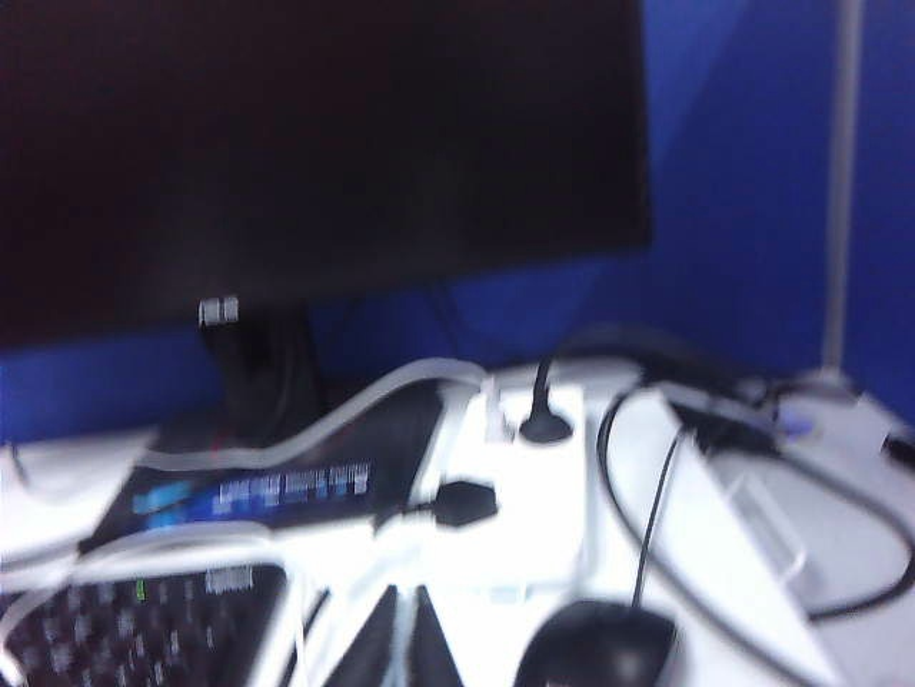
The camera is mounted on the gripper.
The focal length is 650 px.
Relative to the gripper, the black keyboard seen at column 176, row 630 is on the left.
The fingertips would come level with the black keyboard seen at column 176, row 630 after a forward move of 0.157 meters.
